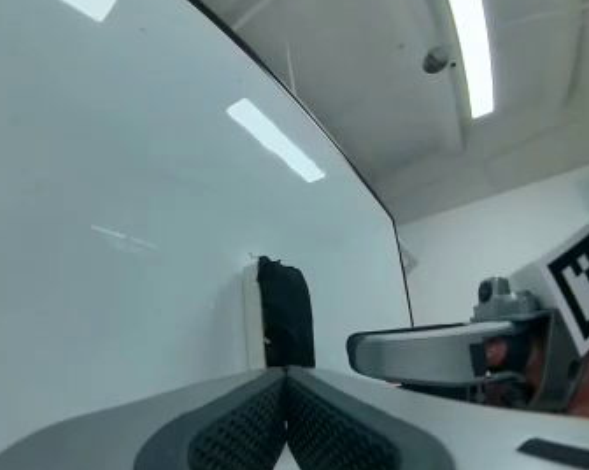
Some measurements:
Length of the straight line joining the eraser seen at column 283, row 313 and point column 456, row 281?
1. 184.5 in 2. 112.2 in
2
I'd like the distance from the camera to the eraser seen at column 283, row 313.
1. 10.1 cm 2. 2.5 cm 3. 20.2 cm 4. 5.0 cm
3
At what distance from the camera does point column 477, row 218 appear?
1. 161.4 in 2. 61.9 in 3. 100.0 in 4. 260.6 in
3
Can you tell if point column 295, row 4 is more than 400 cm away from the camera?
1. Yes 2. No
2
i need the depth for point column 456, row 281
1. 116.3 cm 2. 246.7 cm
2
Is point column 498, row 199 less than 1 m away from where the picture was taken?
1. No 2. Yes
1
